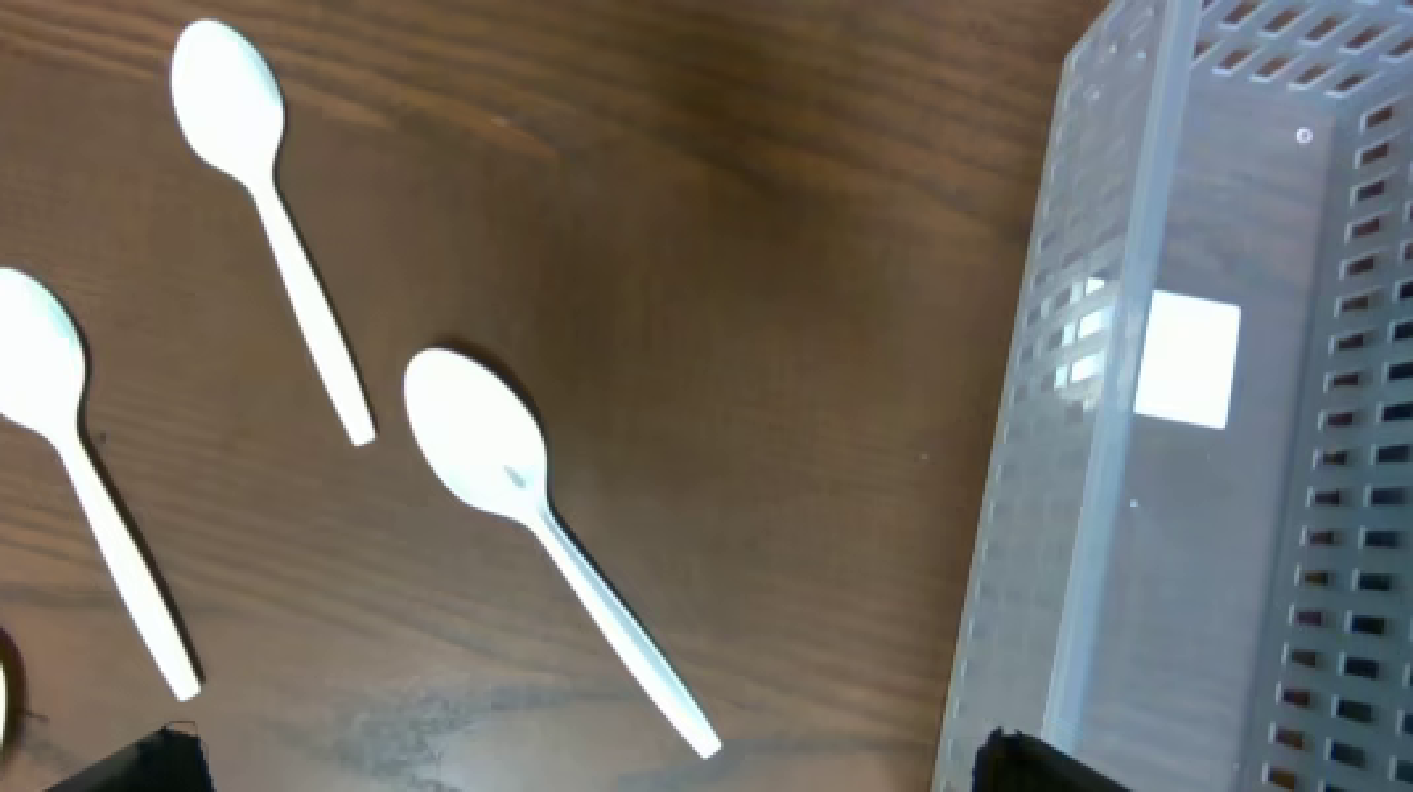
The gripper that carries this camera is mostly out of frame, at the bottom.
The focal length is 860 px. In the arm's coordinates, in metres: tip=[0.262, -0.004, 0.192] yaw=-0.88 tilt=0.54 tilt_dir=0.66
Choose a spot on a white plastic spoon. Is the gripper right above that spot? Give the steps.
White plastic spoon: at (225, 93)
Spot straight below the gripper: (568, 623)
Error right in the picture ≈ -0.127 m
Error up in the picture ≈ 0.189 m
Picture right, in the arm's axes = (cos(yaw), sin(yaw)) = (cos(-0.88), sin(-0.88)) = (0.637, -0.771)
Picture up, in the arm's axes = (-sin(yaw), cos(yaw)) = (0.771, 0.637)
Move = error right * picture right + error up * picture up = -0.127 * (0.637, -0.771) + 0.189 * (0.771, 0.637) = (0.065, 0.218) m
Goal = tip + move = (0.262, -0.004) + (0.065, 0.218) = (0.327, 0.214) m
Distance to move = sqrt(0.065^2 + 0.218^2) = 0.227 m
Lined up (within 0.02 m)? 0.227 >= 0.02, so no
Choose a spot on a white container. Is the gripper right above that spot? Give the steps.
White container: at (1195, 603)
Spot straight below the gripper: (568, 623)
Error right in the picture ≈ 0.217 m
Error up in the picture ≈ 0.008 m
Picture right, in the arm's axes = (cos(yaw), sin(yaw)) = (cos(-0.88), sin(-0.88)) = (0.637, -0.771)
Picture up, in the arm's axes = (-sin(yaw), cos(yaw)) = (0.771, 0.637)
Move = error right * picture right + error up * picture up = 0.217 * (0.637, -0.771) + 0.008 * (0.771, 0.637) = (0.144, -0.162) m
Goal = tip + move = (0.262, -0.004) + (0.144, -0.162) = (0.406, -0.166) m
Distance to move = sqrt(0.144^2 + (-0.162)^2) = 0.217 m
Lined up (within 0.02 m)? 0.217 >= 0.02, so no
